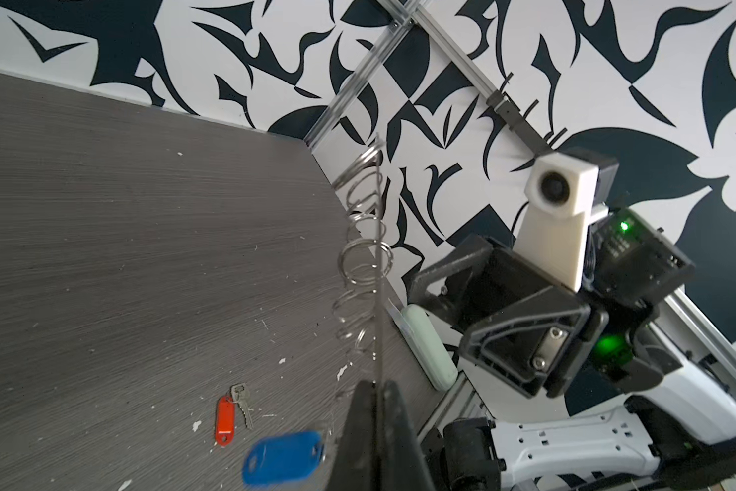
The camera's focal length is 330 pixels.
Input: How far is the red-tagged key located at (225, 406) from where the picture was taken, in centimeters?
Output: The camera is 39.9 cm from the red-tagged key located at (225, 406).
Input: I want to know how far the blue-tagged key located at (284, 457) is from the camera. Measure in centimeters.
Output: Close to 41.1 cm.
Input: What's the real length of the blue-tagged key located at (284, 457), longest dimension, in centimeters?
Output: Around 10.4 cm, longest side.
